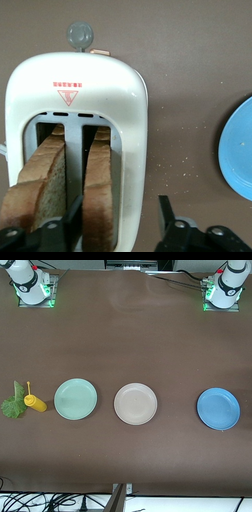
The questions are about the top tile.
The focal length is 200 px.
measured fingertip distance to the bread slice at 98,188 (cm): 4.4
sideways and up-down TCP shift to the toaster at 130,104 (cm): right: 0.6, then up: 8.1
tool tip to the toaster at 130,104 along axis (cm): 1.4
